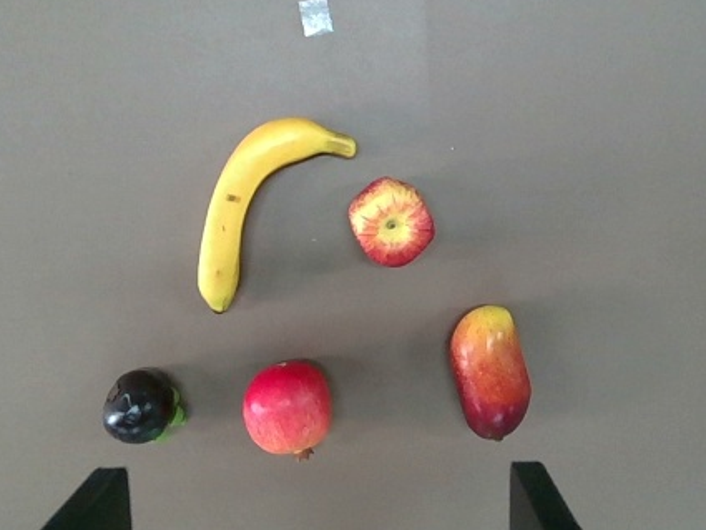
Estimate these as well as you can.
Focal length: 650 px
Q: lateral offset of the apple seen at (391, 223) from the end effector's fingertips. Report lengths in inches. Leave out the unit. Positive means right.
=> +1.2
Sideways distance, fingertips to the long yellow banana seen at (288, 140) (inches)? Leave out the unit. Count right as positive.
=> -2.1
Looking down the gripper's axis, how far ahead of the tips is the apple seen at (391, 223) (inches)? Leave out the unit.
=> 13.9
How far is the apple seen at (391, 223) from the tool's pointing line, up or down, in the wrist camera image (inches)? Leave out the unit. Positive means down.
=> -1.6
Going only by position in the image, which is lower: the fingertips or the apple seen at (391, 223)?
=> the fingertips
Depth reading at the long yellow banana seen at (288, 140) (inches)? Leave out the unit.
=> 20.8
